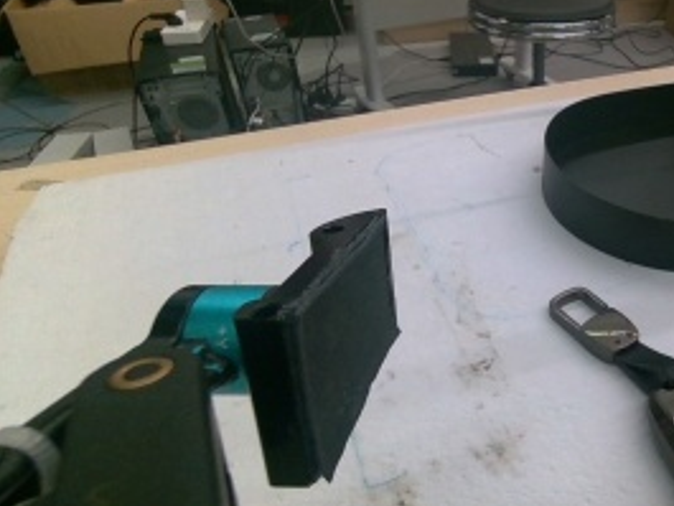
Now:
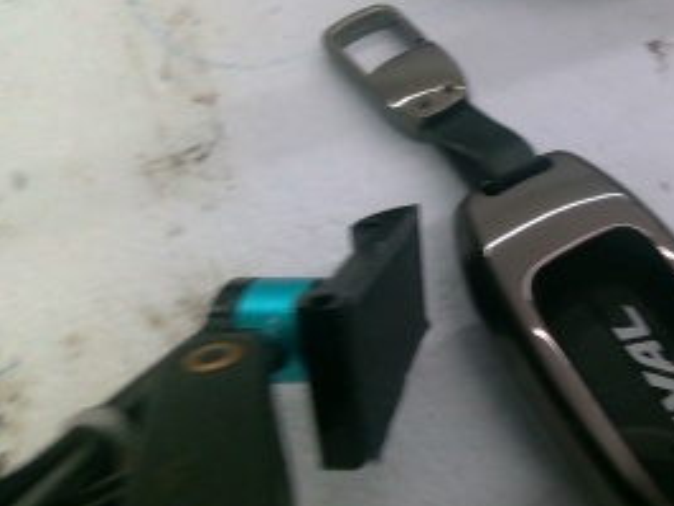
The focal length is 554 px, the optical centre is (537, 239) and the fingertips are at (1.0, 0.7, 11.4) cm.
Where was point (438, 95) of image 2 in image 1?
[624, 337]
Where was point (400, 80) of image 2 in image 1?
[601, 328]
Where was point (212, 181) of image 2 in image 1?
[495, 380]
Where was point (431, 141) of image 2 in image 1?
[619, 363]
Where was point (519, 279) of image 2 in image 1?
out of view
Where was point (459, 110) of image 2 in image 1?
[635, 346]
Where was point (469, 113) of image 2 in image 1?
[641, 348]
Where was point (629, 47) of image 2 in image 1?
out of view
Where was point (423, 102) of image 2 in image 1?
[616, 340]
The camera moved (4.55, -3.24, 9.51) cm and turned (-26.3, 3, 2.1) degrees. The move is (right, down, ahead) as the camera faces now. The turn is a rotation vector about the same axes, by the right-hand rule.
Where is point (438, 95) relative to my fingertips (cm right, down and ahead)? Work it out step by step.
In image 1: (624, 337)
Lens distortion: small
Corrected for the turn = (624, 337) rotated by (26.3, -3, -2.1) degrees = (595, 75)
Shift in x = 595 - 438 = 157 px
Pixels from centre = 595 - 537 = 58 px
Depth = (focal length × move right - pixels from centre × move ahead) / shift = (554 × 4.55 - 58 × 9.51) / 157 = (2520.7 - 551.58) / 157 = 1969.12 / 157 = 12.5 cm
Right of the camera = (x - centre x) × depth / focal length = (438 - 537) × 12.5 / 554 = -2.2 cm
Down from the camera = (y - centre y) × depth / focal length = (95 - 239) × 12.5 / 554 = -3.2 cm
Offset = (right, down, depth) - fingertips = (-2.2, -3.2, 12.5) - (1.0, 0.7, 11.4) = (-3.2, -3.9, 1.1) cm
Between the fingers? no
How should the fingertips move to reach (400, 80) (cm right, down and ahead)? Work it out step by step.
In image 1: (601, 328)
Lens distortion: small
Corrected for the turn = (601, 328) rotated by (26.3, -3, -2.1) degrees = (571, 66)
Shift in x = 571 - 400 = 171 px
Pixels from centre = 571 - 537 = 34 px
Depth = (focal length × move right - pixels from centre × move ahead) / shift = (554 × 4.55 - 34 × 9.51) / 171 = (2520.7 - 323.34) / 171 = 2197.36 / 171 = 12.9 cm
Right of the camera = (x - centre x) × depth / focal length = (400 - 537) × 12.9 / 554 = -3.2 cm
Down from the camera = (y - centre y) × depth / focal length = (80 - 239) × 12.9 / 554 = -3.7 cm
Offset = (right, down, depth) - fingertips = (-3.2, -3.7, 12.9) - (1.0, 0.7, 11.4) = (-4.2, -4.4, 1.5) cm
Between the fingers? no
